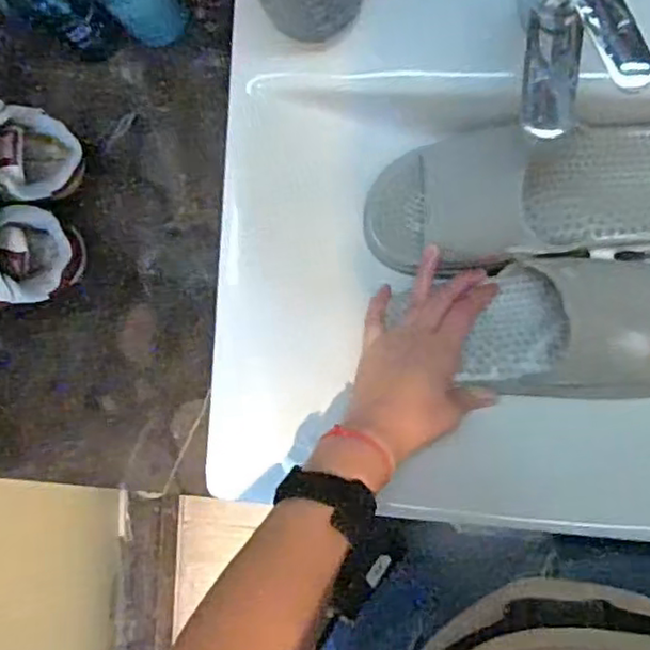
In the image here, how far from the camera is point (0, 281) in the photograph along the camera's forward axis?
586mm

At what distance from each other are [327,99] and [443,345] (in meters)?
0.208

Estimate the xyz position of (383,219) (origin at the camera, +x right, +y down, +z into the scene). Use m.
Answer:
(0.048, -0.085, 0.578)

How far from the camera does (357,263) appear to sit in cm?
57.9

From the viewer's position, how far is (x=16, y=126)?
614mm

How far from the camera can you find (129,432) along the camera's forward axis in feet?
2.237

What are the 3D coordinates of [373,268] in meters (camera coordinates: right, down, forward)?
(0.040, -0.045, 0.580)

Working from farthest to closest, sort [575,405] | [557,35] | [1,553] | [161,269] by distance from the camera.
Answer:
[1,553], [161,269], [575,405], [557,35]

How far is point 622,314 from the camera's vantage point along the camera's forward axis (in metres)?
0.491

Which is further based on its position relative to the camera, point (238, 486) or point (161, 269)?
point (161, 269)

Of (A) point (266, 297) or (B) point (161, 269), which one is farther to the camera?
(B) point (161, 269)

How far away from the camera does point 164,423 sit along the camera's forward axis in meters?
0.669

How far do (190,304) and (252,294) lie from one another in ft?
0.500

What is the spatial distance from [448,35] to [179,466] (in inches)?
17.19

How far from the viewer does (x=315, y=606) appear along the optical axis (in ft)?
1.251

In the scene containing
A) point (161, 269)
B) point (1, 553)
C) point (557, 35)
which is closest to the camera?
point (557, 35)

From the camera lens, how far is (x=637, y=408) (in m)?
0.528

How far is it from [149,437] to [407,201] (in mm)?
326

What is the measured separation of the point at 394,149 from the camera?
0.578 m

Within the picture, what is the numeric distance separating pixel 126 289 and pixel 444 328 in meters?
0.332

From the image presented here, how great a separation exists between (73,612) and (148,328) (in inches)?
25.63

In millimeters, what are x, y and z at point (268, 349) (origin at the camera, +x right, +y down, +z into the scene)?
(-44, 20, 557)

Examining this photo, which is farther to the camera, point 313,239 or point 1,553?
point 1,553
